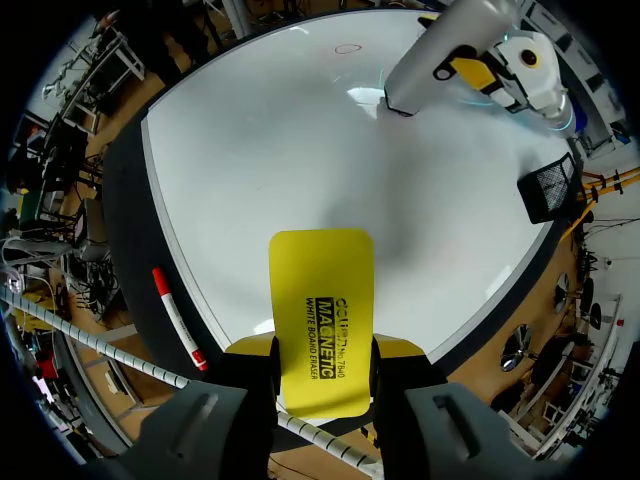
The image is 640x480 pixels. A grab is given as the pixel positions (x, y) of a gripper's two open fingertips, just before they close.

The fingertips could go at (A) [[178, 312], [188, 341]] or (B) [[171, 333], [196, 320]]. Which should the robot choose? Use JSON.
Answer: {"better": "B", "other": "too_narrow"}

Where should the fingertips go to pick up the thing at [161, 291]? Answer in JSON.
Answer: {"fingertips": [[167, 322], [189, 310]]}

